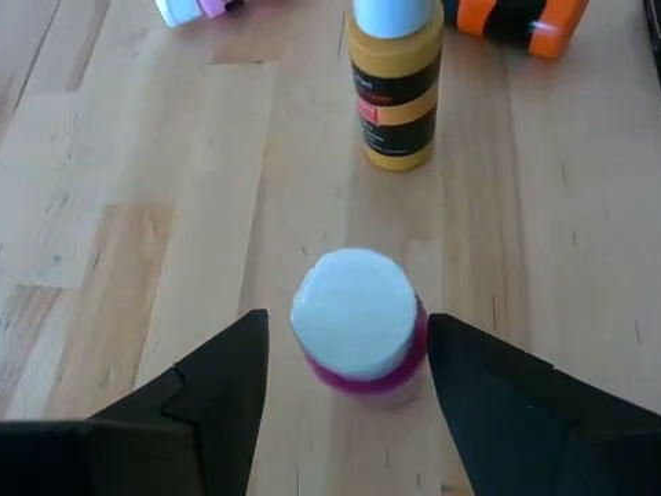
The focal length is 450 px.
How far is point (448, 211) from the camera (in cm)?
20.3
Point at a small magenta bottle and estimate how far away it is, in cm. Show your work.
Position in the image: (358, 331)
Opposite edges: (301, 350), (416, 295)
Size in pixels = √((416 − 301)² + (350 − 295)²) = 127 px
True size ≈ 2.7 cm
Depth = focal length × true size / size in pixels = 450 × 2.7 / 127 = 9.6 cm
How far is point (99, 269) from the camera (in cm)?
22.9
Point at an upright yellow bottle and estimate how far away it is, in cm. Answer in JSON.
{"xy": [394, 86], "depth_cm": 16.2}
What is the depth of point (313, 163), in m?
0.227
